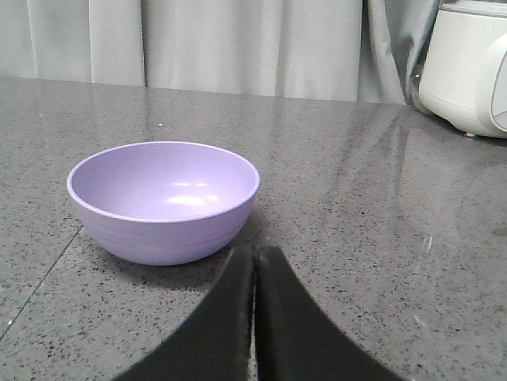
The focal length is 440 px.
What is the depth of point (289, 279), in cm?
9.7
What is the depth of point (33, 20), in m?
0.737
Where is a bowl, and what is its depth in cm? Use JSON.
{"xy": [157, 203], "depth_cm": 35.8}
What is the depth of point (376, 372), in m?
0.065
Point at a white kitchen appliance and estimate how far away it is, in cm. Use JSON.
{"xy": [482, 72], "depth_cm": 57.9}
